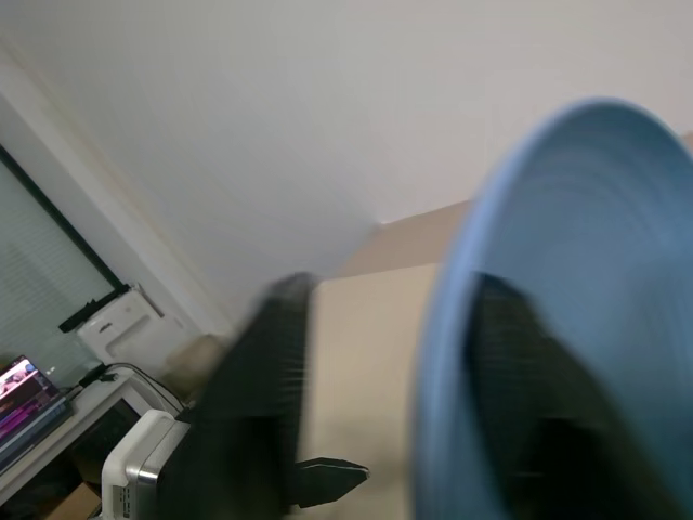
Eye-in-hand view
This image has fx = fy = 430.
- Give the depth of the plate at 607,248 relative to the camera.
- 0.144 m
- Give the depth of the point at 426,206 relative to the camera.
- 0.807 m
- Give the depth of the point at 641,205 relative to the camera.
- 0.149 m
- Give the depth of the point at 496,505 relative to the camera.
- 0.069 m
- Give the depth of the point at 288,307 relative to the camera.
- 0.078 m
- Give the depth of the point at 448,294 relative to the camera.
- 0.078 m
